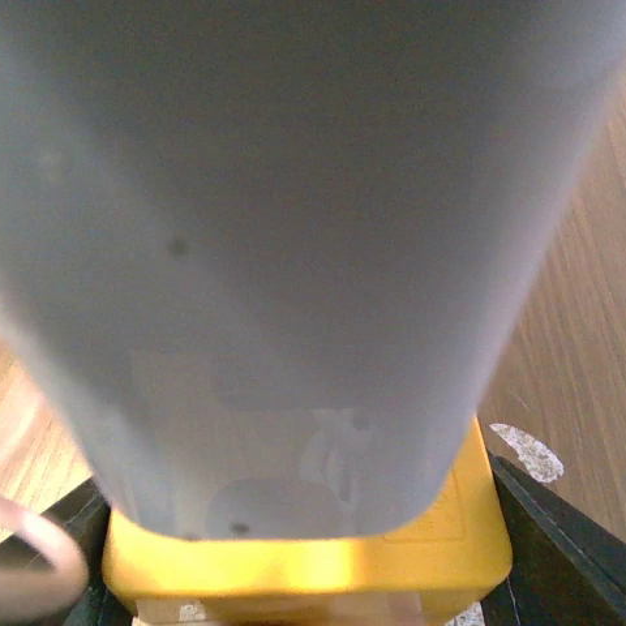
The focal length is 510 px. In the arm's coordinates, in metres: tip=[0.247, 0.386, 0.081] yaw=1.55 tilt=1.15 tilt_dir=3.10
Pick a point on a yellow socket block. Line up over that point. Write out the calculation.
Yellow socket block: at (424, 570)
Spot straight below the gripper: (305, 490)
Gap right in the picture ≈ 0.011 m
Gap up in the picture ≈ -0.022 m
Picture right, in the arm's axes = (cos(yaw), sin(yaw)) = (cos(1.55), sin(1.55)) = (0.021, 1.000)
Picture up, in the arm's axes = (-sin(yaw), cos(yaw)) = (-1.000, 0.021)
Move = gap right · picture right + gap up · picture up = 0.011 · (0.021, 1.000) + (-0.022) · (-1.000, 0.021) = (0.022, 0.011) m
Target = tip + move = (0.247, 0.386) + (0.022, 0.011) = (0.269, 0.397) m
Distance to move = √(0.022² + 0.011²) = 0.025 m
Lined up before the move (within 0.02 m)? 0.025 ≥ 0.02, so no
